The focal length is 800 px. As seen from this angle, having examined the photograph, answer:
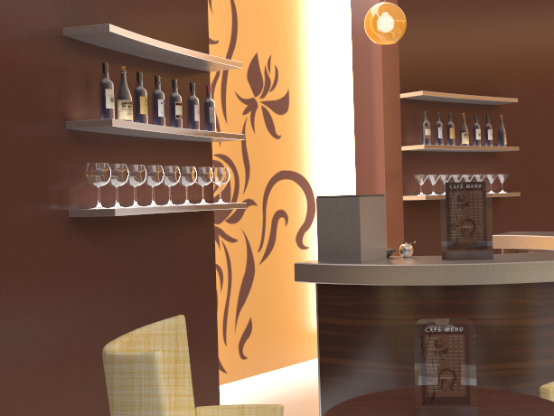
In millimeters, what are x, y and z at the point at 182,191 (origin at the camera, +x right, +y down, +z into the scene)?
(-566, -101, 4857)

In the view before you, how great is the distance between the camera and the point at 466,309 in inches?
150

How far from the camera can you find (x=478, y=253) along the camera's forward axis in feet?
13.1

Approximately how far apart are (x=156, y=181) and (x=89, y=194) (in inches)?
16.0

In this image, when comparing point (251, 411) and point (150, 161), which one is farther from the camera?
point (150, 161)

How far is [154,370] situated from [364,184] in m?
5.82

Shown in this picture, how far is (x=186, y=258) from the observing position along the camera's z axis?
4.88m

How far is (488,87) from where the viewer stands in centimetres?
741

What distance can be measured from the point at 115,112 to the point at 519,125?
4.60 metres

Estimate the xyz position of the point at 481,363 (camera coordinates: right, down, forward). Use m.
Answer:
(0.98, 0.74, 3.80)

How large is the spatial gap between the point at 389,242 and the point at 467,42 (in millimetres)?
2023

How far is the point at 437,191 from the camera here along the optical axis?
703 cm

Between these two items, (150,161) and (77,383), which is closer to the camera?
(77,383)

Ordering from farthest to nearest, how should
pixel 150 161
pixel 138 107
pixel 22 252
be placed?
1. pixel 150 161
2. pixel 138 107
3. pixel 22 252

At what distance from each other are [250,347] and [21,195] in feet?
10.7

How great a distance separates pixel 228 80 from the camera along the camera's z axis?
632cm

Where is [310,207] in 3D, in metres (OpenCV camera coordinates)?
(0.30, 0.00, 7.03)

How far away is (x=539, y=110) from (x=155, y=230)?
4624mm

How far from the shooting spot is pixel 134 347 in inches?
110

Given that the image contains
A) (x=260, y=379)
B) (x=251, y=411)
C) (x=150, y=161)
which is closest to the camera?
(x=251, y=411)

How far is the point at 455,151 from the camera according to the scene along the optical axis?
715 centimetres

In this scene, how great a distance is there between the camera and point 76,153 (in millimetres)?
3979

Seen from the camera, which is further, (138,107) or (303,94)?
(303,94)
